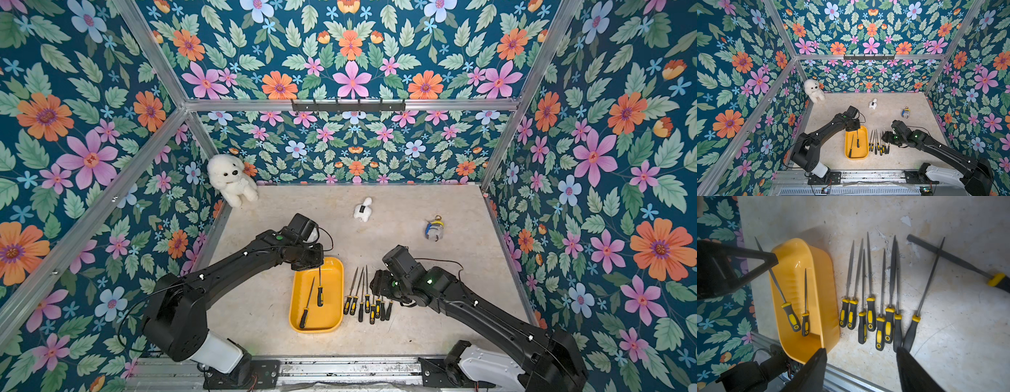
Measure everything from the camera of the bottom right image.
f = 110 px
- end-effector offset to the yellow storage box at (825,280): Left by 68 mm / up by 9 mm / forward by 144 mm.
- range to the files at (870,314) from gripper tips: 117 mm.
